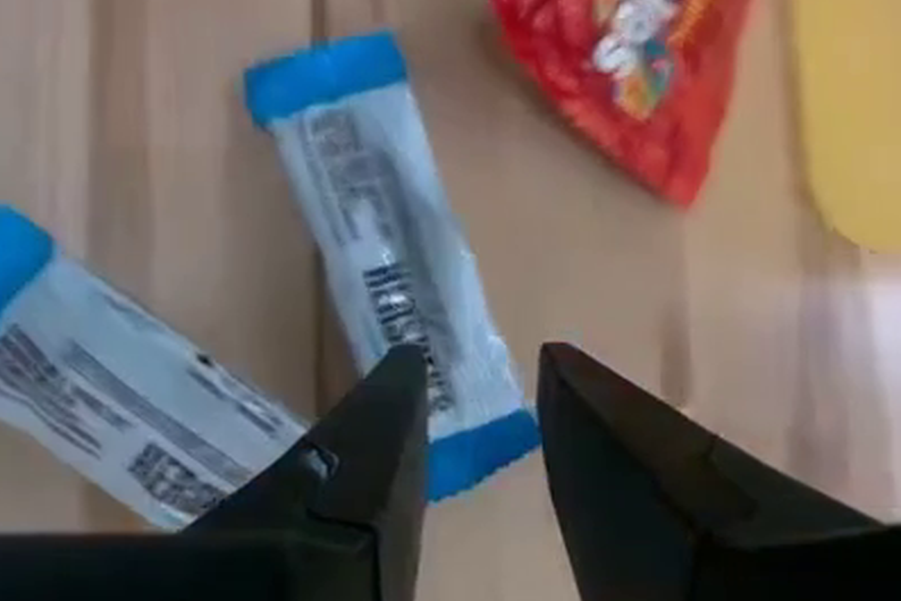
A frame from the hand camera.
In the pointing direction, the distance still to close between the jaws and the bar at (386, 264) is 4 cm.
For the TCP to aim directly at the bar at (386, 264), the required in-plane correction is 2 cm left and 1 cm up.
